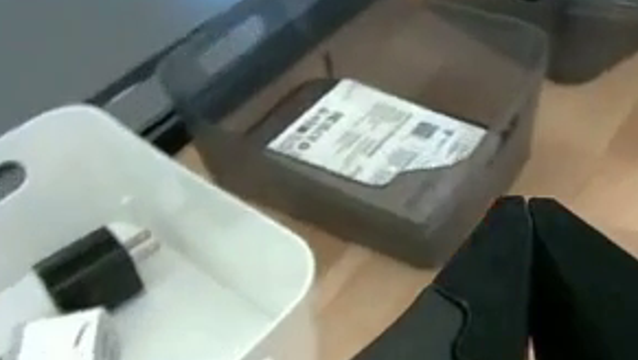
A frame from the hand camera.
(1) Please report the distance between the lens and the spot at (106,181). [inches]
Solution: 16.4 inches
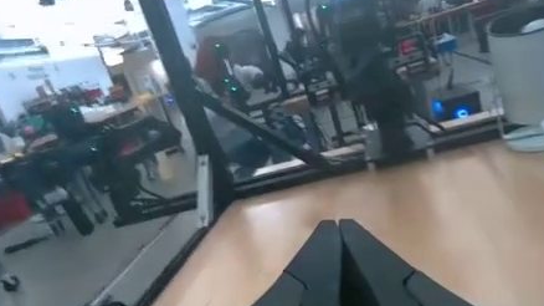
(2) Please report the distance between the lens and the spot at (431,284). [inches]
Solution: 2.6 inches
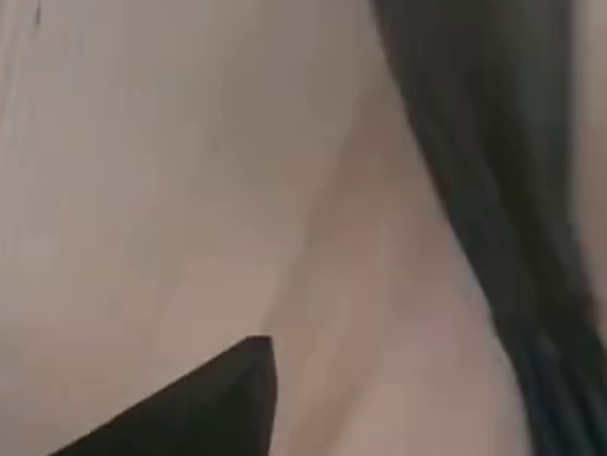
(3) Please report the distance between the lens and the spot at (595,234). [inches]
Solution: 4.4 inches
